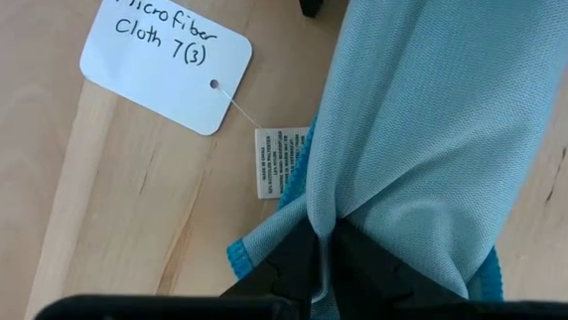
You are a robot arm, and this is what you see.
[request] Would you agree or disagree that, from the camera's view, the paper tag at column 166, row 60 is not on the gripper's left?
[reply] disagree
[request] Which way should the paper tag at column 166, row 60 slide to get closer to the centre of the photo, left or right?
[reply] right
